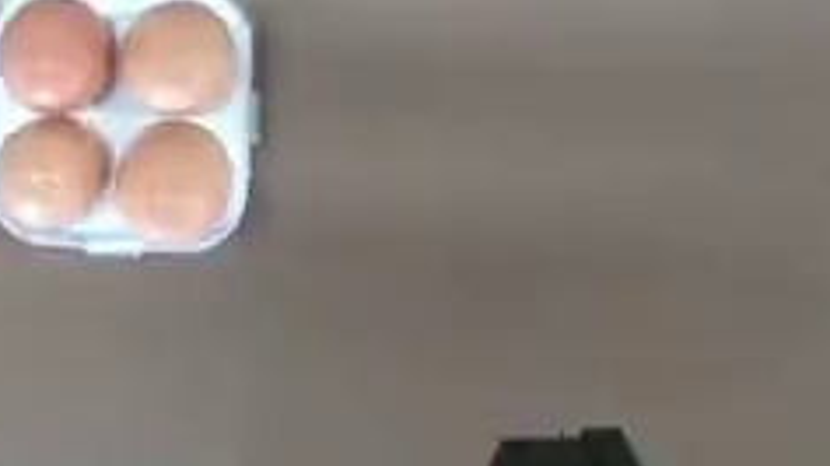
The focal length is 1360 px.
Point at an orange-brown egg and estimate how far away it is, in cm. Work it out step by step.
Pixel: (180, 180)
Endpoints: (133, 227), (219, 141)
Span in the image = √((219 − 133)² + (227 − 141)²) = 122 px
Real span ≈ 4.5 cm
Distance from the camera = focal length × real span / span in the image = 1360 × 4.5 / 122 = 50.2 cm
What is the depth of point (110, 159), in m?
0.510
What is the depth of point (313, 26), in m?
0.533
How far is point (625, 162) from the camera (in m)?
0.532
